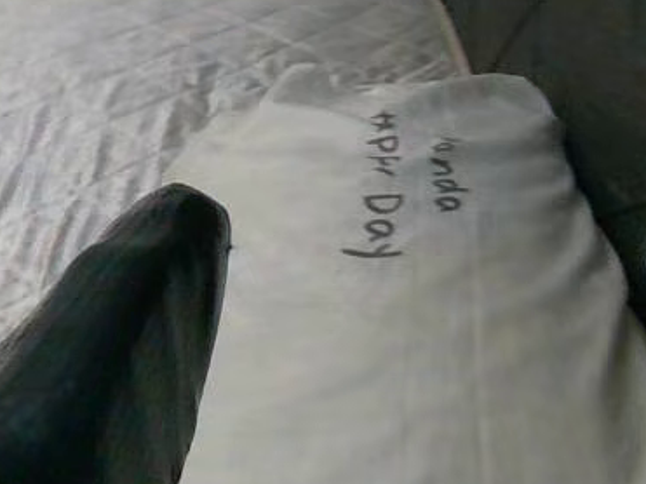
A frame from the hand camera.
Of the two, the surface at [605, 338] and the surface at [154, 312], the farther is the surface at [605, 338].
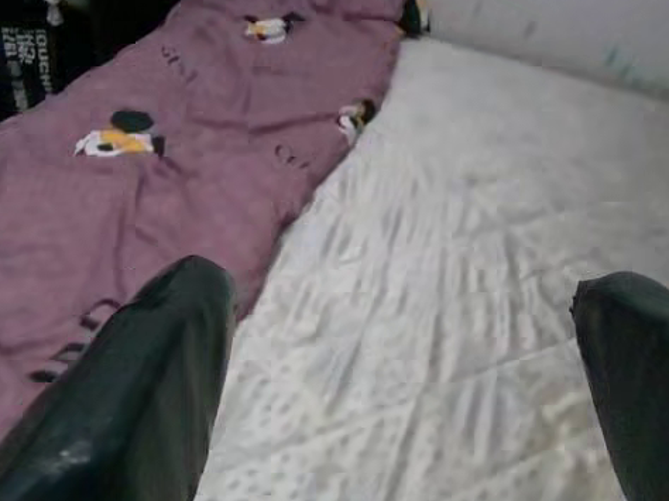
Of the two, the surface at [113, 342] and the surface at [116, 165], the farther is the surface at [116, 165].
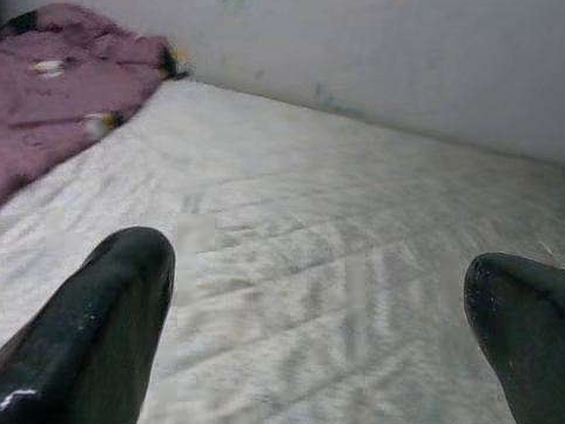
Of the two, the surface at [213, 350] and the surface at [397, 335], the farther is the surface at [397, 335].
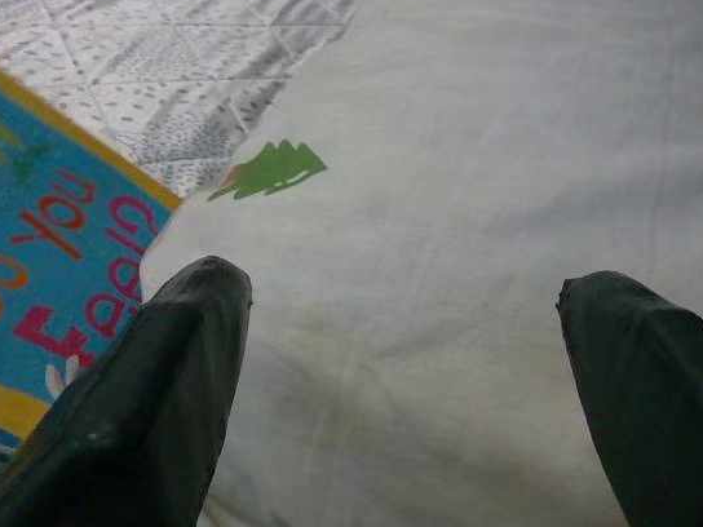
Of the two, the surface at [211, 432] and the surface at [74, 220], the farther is the surface at [74, 220].
